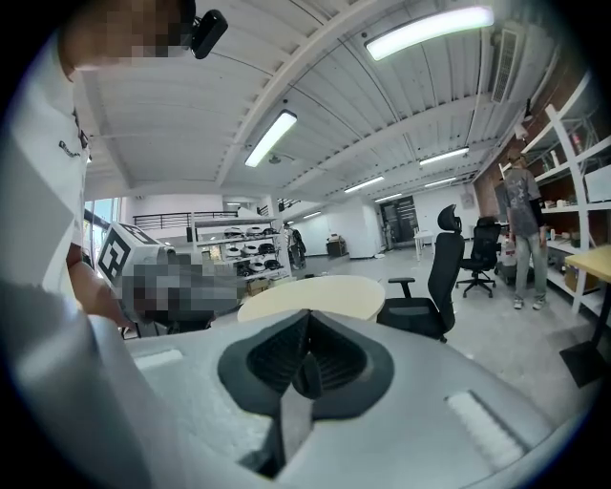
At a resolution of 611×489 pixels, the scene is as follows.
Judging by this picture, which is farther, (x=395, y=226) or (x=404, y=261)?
(x=395, y=226)

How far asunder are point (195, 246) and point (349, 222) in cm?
451.8

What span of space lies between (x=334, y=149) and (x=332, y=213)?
2.935m

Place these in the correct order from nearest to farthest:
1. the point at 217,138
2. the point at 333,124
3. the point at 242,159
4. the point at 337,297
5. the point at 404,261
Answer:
the point at 337,297 → the point at 217,138 → the point at 333,124 → the point at 242,159 → the point at 404,261

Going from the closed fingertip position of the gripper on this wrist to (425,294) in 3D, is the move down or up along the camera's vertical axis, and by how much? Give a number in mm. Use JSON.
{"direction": "down", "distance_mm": 745}

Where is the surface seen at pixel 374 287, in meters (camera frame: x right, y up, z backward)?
(0.399, -0.286, -0.833)

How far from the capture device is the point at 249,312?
0.747 meters

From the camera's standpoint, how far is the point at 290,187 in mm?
3665

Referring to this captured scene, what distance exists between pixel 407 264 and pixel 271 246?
11.701ft

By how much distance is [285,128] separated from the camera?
1.339 m

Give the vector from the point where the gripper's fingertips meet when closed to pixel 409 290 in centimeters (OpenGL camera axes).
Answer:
(85.9, -36.8, -96.5)

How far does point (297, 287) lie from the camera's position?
112.5 cm

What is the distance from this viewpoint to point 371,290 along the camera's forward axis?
0.801 m

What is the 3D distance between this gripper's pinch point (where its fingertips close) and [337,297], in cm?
78.0

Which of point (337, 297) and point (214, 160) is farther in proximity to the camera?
point (214, 160)

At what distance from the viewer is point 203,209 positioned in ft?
20.477

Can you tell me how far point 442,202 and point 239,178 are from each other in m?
6.403

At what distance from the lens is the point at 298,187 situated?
3.585 meters

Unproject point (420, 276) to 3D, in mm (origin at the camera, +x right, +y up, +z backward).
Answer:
(2239, -700, -2481)

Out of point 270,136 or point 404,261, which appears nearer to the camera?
point 270,136

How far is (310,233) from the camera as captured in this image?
5926 mm

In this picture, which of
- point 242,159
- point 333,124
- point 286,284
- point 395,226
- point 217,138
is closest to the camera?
point 286,284

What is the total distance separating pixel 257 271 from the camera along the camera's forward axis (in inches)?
111.93

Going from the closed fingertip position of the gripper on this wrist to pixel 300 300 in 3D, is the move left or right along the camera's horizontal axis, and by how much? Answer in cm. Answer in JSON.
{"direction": "left", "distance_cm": 5.8}

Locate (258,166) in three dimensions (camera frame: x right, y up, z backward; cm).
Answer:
(-103.9, 150.1, -257.6)

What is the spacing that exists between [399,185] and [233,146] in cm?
519.7

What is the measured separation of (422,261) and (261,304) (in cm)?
427.8
